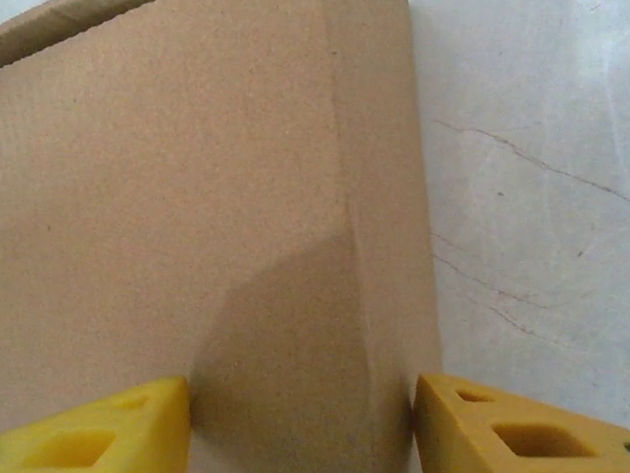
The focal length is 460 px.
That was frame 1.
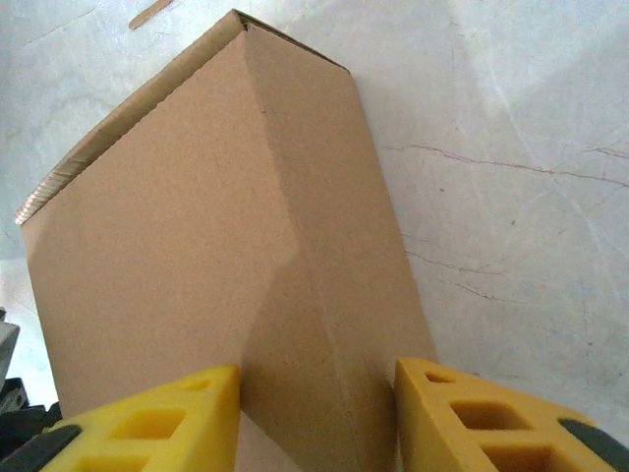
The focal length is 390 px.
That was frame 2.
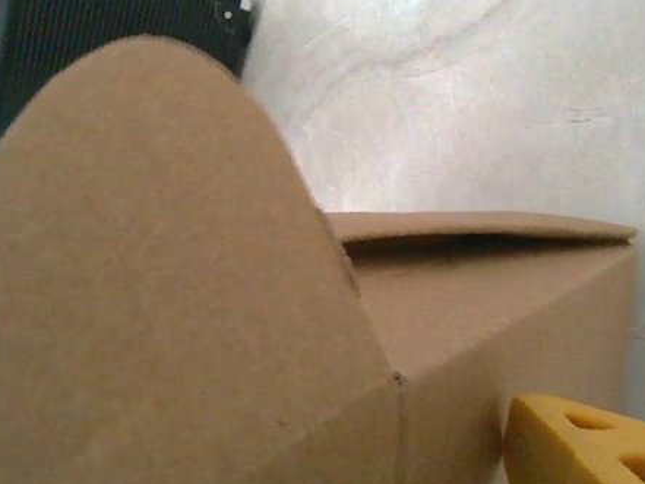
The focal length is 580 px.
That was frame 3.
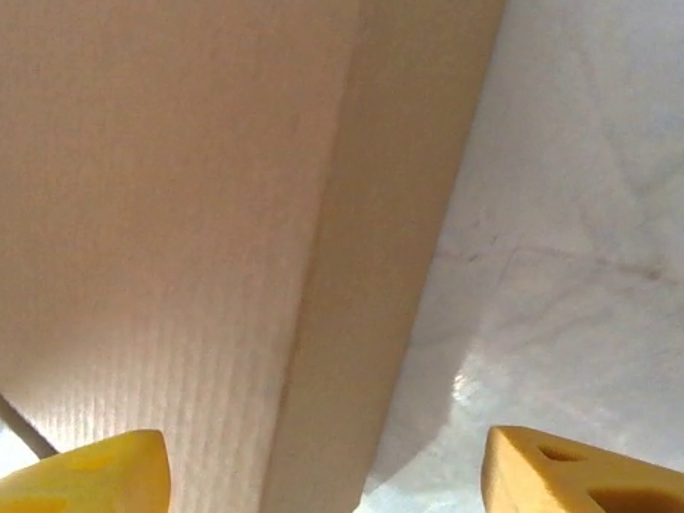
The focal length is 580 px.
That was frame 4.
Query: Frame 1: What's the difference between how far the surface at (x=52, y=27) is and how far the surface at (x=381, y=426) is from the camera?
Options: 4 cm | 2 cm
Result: 2 cm
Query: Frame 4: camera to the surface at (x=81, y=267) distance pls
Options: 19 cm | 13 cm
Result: 13 cm
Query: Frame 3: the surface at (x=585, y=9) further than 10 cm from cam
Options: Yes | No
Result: Yes
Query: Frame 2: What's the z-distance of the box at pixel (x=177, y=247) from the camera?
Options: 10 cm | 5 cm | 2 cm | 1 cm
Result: 10 cm
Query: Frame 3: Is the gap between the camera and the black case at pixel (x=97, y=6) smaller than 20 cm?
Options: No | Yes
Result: No
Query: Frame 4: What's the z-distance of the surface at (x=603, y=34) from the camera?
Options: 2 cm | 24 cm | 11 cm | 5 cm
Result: 11 cm
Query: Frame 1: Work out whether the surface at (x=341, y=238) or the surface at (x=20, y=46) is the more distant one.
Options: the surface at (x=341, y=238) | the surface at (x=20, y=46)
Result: the surface at (x=20, y=46)
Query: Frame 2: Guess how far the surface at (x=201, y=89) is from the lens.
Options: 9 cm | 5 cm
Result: 9 cm
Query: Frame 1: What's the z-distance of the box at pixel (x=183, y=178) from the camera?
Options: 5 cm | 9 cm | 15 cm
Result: 9 cm
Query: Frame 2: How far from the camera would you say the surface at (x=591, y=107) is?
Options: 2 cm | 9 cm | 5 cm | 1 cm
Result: 9 cm
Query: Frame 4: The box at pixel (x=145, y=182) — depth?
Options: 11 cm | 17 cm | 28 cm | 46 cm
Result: 11 cm
